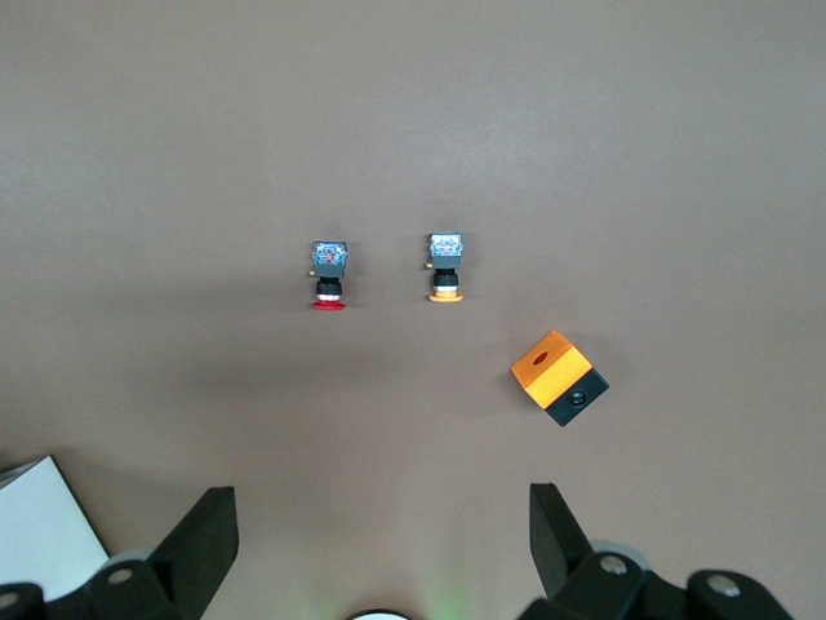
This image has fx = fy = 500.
(1) Checking alignment with the small orange-and-black block: does the arm go left or right?
Solution: Right.
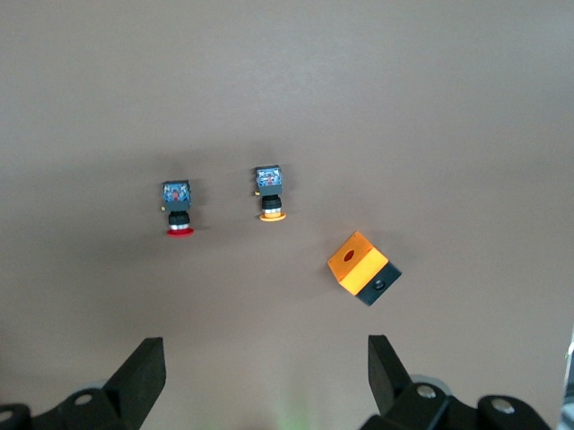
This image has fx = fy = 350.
(2) Checking alignment with the small orange-and-black block: does the arm go left or right?
Solution: Right.
